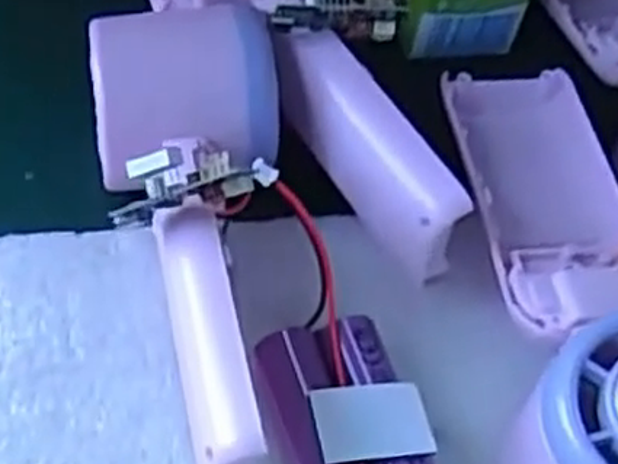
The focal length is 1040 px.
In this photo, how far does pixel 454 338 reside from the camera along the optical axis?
1.022 feet

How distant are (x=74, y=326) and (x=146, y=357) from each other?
0.078 ft

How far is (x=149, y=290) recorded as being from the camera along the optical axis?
1.016 ft

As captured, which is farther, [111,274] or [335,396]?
[111,274]

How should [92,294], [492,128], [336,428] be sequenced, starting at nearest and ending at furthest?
1. [336,428]
2. [92,294]
3. [492,128]

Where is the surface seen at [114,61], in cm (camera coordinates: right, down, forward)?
(-6.2, -5.4, 32.4)

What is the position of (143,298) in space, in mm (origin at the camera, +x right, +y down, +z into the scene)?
(-50, 20, 306)

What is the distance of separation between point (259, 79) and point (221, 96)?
0.013 meters

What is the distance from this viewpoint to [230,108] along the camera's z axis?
0.332 meters

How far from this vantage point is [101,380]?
0.291m

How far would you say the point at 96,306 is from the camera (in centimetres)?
30.5

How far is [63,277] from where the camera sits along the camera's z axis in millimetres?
309

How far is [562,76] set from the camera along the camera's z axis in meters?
0.355

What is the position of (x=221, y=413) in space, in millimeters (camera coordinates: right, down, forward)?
(-20, 43, 242)

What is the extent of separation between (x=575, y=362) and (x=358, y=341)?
2.39 inches

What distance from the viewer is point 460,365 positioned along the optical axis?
1.003ft

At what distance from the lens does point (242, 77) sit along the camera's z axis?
0.329m

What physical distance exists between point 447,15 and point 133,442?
19.3cm

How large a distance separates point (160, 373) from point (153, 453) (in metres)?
0.023

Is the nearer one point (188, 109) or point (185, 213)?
point (185, 213)

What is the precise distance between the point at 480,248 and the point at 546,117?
0.233 ft

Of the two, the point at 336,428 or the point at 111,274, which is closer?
the point at 336,428

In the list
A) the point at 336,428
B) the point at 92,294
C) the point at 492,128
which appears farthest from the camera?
the point at 492,128
